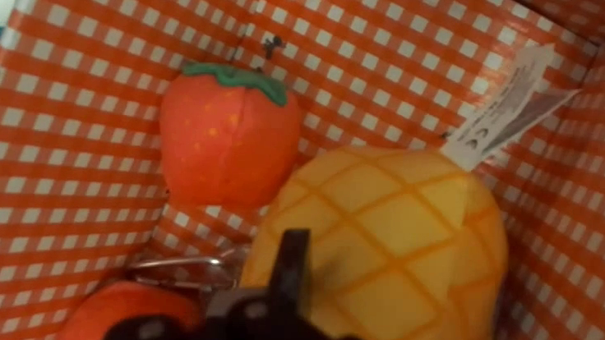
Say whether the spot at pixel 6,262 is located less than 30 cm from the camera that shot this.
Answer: yes
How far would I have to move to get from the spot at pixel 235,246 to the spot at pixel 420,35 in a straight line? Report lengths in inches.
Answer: 4.6 in
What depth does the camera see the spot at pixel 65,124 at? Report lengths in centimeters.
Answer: 18.6 cm
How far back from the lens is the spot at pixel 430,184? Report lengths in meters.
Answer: 0.164 m
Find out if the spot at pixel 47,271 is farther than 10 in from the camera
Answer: no
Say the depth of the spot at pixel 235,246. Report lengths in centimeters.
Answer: 25.9 cm
